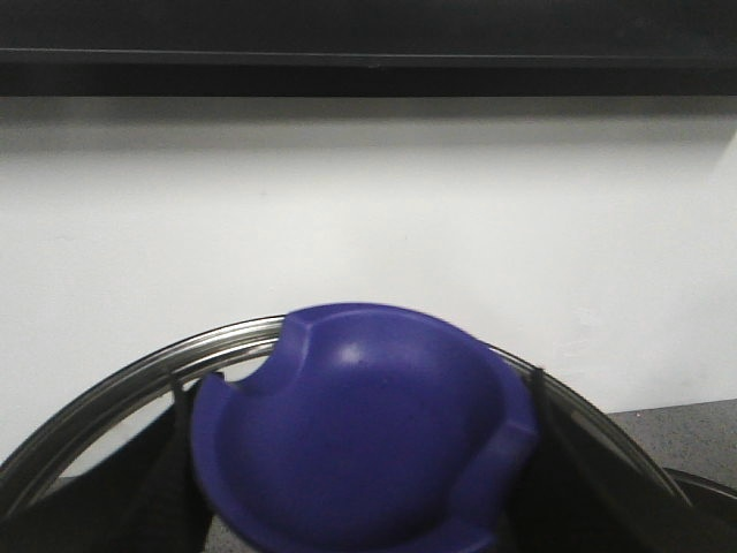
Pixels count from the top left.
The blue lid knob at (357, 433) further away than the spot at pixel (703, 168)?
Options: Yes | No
No
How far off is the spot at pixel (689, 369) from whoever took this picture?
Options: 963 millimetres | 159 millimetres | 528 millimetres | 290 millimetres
528 millimetres
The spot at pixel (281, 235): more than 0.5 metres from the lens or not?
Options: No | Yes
No
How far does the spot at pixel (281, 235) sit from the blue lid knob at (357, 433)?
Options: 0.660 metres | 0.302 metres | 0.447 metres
0.302 metres
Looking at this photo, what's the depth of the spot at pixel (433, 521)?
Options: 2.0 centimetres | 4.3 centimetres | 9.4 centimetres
9.4 centimetres
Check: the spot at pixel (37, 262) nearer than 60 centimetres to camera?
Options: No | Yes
Yes
